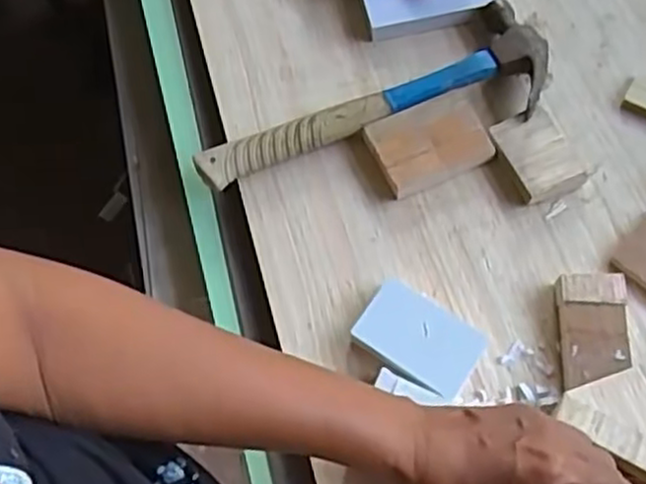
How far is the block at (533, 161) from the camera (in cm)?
54.4
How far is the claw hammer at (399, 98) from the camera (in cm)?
56.9
